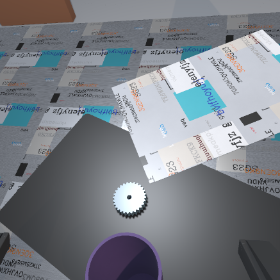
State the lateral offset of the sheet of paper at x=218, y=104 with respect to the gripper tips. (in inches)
5.6 in right.

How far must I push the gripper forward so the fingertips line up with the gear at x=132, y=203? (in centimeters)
Approximately 30.2 cm.

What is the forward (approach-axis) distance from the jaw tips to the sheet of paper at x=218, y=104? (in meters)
Approximately 0.417 m.

